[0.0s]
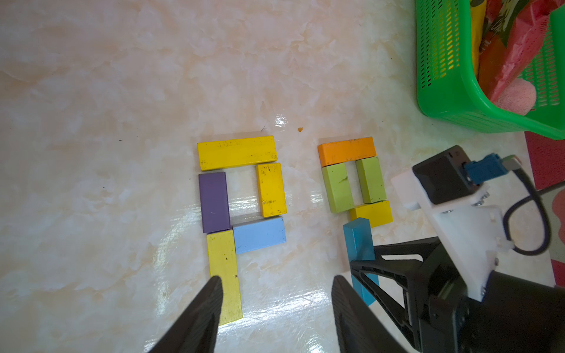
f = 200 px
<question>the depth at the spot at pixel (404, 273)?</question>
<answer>0.169 meters</answer>
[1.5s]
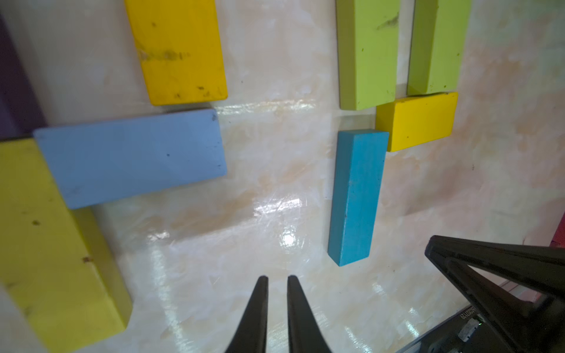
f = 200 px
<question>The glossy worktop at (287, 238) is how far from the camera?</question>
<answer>0.137 meters</answer>
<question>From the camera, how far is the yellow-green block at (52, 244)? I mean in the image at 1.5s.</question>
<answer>0.076 meters</answer>
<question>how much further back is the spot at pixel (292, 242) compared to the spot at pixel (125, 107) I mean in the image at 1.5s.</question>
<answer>0.056 meters</answer>
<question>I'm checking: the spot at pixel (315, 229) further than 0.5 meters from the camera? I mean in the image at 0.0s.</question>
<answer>No</answer>
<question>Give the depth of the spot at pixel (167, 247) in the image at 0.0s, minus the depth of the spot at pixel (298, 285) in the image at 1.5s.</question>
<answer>0.127 meters</answer>
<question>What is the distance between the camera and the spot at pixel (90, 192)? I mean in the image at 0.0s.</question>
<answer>0.198 meters</answer>
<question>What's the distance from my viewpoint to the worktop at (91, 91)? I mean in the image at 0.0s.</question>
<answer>0.209 meters</answer>
